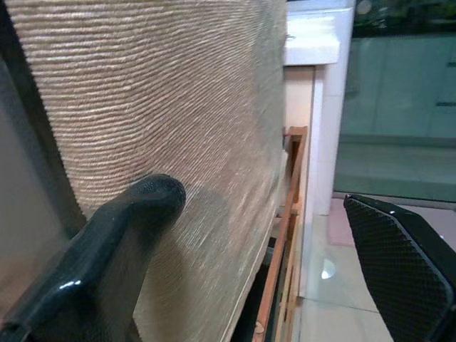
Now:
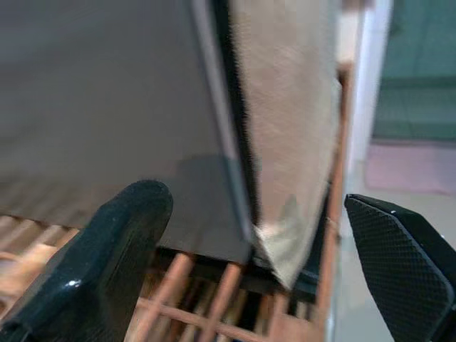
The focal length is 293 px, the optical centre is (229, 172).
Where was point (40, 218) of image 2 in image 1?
out of view
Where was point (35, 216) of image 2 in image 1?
out of view
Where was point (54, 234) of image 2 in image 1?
out of view
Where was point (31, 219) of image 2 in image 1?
out of view
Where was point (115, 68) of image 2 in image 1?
out of view
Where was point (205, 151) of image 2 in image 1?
hidden
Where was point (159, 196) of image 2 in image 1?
on the gripper
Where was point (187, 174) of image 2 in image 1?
hidden
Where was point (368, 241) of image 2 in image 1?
on the gripper
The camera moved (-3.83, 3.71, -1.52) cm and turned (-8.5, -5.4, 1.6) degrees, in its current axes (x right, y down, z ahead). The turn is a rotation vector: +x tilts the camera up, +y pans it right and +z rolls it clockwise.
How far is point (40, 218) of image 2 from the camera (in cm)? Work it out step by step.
Same point in image 1: out of view, so can't triangulate
Depth by eye ≈ 32.8 cm
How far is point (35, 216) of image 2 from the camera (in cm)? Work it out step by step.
Same point in image 1: out of view, so can't triangulate
Depth by eye ≈ 33.2 cm
